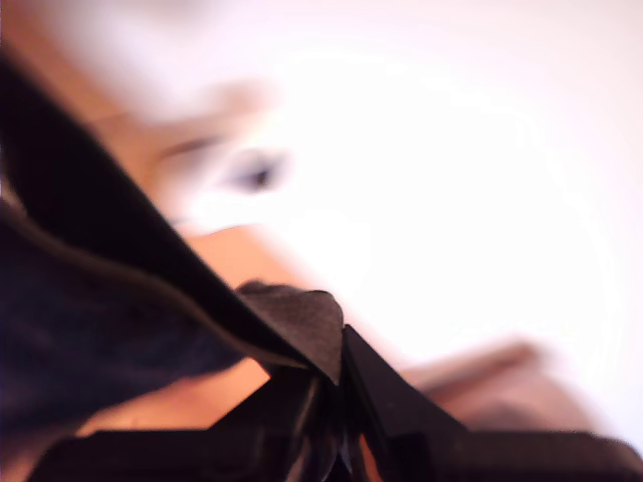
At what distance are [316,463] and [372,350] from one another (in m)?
0.028

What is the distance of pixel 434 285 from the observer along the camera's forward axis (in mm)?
538

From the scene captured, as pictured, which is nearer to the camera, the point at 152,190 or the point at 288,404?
the point at 288,404

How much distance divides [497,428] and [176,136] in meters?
0.514

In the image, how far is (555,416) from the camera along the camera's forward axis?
0.587 meters

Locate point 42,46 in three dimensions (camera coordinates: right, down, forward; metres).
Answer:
(-0.245, -0.168, 0.395)

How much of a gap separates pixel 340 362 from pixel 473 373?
54.6 cm

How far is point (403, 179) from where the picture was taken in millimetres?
470

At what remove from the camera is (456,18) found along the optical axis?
0.376m

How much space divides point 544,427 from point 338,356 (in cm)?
58.5

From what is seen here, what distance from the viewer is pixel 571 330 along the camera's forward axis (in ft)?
1.738

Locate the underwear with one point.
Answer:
[101,332]

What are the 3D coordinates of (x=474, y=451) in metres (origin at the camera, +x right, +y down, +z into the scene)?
(0.017, 0.025, 0.054)

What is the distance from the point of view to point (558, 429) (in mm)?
585

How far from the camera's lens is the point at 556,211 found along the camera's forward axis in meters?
0.451

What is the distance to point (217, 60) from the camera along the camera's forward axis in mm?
447

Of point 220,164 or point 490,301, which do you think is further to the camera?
point 490,301
